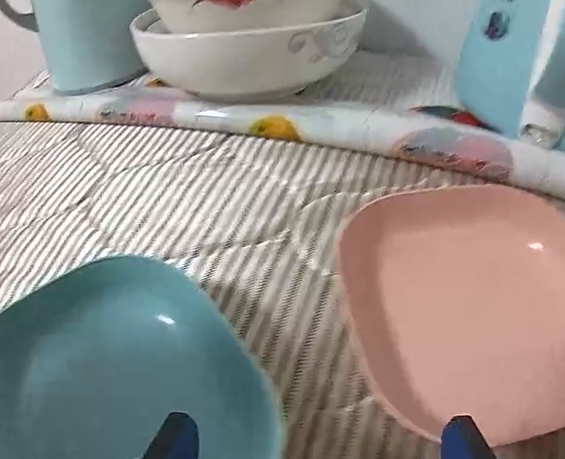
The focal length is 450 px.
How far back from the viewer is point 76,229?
28.2cm

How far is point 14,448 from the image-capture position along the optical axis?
16.6 centimetres

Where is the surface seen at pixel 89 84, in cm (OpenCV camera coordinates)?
(-19.4, -15.2, 40.8)

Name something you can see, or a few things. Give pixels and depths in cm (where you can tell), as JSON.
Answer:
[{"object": "kettle", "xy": [551, 22]}, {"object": "pink plate", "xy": [486, 312], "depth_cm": 21.5}, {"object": "teal plate", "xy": [108, 393], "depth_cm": 19.1}]

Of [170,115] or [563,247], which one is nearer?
[563,247]

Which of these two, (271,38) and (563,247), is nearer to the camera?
(563,247)

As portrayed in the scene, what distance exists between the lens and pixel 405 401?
186mm

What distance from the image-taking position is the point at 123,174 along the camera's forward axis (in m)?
0.316

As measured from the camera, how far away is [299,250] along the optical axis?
0.253 m

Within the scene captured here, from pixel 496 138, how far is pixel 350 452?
0.217 metres

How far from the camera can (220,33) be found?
0.296m

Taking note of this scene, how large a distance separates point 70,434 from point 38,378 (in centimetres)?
3.5

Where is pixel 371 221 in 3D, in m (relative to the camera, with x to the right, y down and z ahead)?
(0.047, -0.005, 0.233)

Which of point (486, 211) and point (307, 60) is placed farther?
point (307, 60)

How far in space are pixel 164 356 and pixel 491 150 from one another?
23.2 cm

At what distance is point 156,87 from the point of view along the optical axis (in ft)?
1.267

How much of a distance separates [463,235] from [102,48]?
364 millimetres

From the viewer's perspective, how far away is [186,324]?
0.204m
